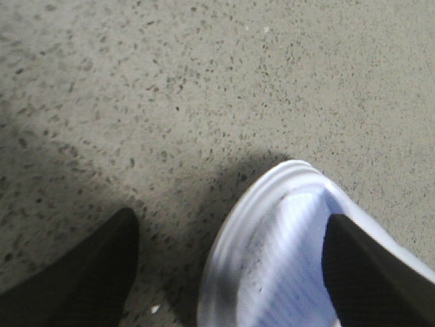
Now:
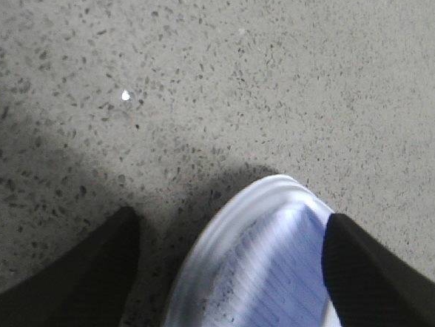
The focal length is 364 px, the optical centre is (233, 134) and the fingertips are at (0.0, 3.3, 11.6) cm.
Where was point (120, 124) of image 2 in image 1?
[163, 106]
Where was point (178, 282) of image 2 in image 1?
[212, 256]
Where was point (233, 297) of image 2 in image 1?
[261, 268]
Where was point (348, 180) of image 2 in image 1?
[359, 175]
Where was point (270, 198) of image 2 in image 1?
[291, 180]
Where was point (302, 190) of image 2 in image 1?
[321, 175]
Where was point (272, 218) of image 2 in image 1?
[294, 199]
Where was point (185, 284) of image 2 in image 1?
[219, 256]
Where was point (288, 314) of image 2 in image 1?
[307, 293]
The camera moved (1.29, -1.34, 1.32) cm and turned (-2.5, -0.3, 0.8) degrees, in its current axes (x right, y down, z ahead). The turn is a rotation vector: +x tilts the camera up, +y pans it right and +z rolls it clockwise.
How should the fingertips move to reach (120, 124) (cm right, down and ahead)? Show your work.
In image 1: (163, 106)
Lens distortion: small
With the camera's turn undone = (163, 106) rotated by (2.5, 0.3, -0.8) degrees = (164, 91)
Shift in x = 164 - 120 = 44 px
Pixels from centre = 164 - 233 = -69 px
Depth = (focal length * move right - pixels from centre * move ahead) / shift = (364 * 1.29 - (-69) * 1.32) / 44 = (469.56 - (-91.08)) / 44 = 560.64 / 44 = 12.7 cm
Right of the camera = (x - centre x) * depth / focal length = (120 - 233) * 12.7 / 364 = -3.9 cm
Down from the camera = (y - centre y) * depth / focal length = (124 - 134) * 12.7 / 364 = -0.3 cm
Offset = (right, down, depth) - fingertips = (-3.9, -0.3, 12.7) - (0.0, 3.3, 11.6) = (-3.9, -3.6, 1.1) cm
If I closed now, would that point be between the fingertips? no
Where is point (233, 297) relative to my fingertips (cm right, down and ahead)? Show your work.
In image 1: (261, 268)
Lens distortion: small
With the camera's turn undone = (261, 268) rotated by (2.5, 0.3, -0.8) degrees = (264, 250)
Shift in y = 250 - 297 = -47 px
Pixels from centre = 250 - 134 = 116 px
Depth = (focal length * move down - pixels from centre * move ahead) / shift = (364 * (-1.34) - 116 * 1.32) / (-47) = (-487.76 - 153.12) / (-47) = -640.88 / (-47) = 13.6 cm
Right of the camera = (x - centre x) * depth / focal length = (233 - 233) * 13.6 / 364 = 0.0 cm
Down from the camera = (y - centre y) * depth / focal length = (297 - 134) * 13.6 / 364 = 6.1 cm
Offset = (right, down, depth) - fingertips = (0.0, 6.1, 13.6) - (0.0, 3.3, 11.6) = (0.0, 2.8, 2.0) cm
If I closed now, would that point be between the fingertips? no
